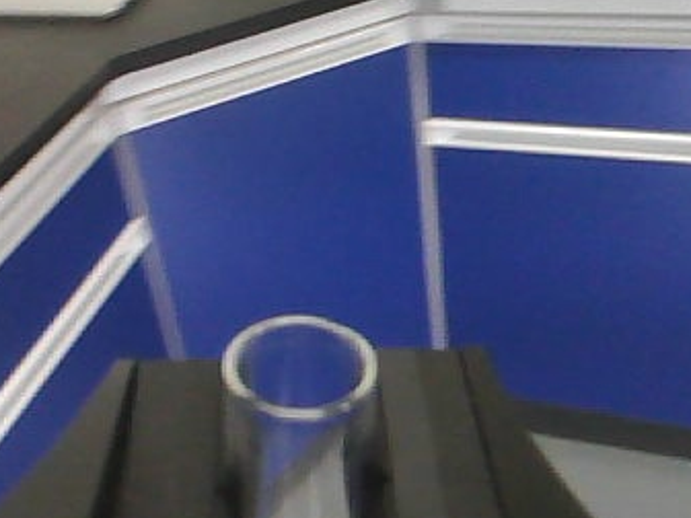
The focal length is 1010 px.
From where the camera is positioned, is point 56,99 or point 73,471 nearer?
point 73,471

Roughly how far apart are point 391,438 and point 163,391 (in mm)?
27

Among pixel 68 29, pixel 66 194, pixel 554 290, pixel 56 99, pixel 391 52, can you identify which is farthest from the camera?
pixel 554 290

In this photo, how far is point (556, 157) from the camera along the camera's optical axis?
1.237m

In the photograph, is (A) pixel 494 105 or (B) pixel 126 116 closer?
(B) pixel 126 116

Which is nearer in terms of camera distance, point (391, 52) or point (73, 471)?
point (73, 471)

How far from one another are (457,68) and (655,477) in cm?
67.5

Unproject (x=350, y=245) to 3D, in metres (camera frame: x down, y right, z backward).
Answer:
(-0.018, 0.006, -1.306)

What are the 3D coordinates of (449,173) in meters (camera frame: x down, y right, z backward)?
(-0.109, 0.132, -1.298)

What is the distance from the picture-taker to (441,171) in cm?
130.0

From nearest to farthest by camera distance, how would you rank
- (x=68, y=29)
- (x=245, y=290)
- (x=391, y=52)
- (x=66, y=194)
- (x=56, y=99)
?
(x=56, y=99), (x=66, y=194), (x=68, y=29), (x=391, y=52), (x=245, y=290)

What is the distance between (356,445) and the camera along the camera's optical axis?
0.102 meters

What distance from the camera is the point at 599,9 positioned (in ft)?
3.591

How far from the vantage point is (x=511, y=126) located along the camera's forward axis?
122.9 cm

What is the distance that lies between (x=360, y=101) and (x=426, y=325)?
387 millimetres

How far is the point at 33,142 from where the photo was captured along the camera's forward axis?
887mm

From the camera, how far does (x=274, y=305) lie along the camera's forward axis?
129.1 cm

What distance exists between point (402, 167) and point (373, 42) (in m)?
0.186

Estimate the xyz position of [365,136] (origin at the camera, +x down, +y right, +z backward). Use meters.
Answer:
(-0.149, 0.024, -1.227)

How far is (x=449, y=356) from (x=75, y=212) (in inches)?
36.82

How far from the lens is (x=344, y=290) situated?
1341 millimetres

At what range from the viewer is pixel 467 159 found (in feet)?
4.188

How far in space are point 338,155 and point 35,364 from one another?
0.444 meters
